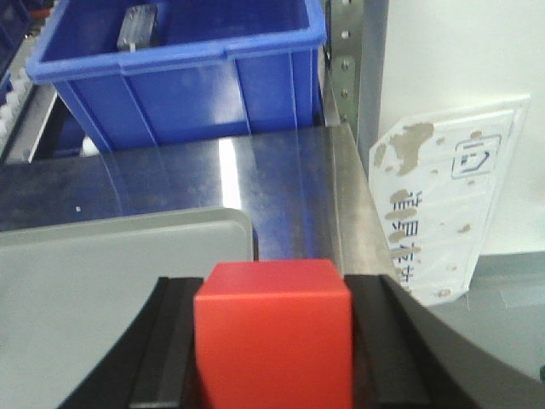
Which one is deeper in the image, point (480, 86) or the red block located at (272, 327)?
The farther one is point (480, 86).
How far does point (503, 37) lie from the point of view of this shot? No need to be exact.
Maybe 0.72 m.
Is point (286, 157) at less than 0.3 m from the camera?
No
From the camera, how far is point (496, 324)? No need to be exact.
The depth is 1.23 m.
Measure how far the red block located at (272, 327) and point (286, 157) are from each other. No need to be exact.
The distance is about 0.43 m.
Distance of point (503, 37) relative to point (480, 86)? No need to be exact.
The distance is about 0.10 m.
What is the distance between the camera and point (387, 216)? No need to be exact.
Approximately 1.00 m.
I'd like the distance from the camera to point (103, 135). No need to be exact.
That's 0.57 m.
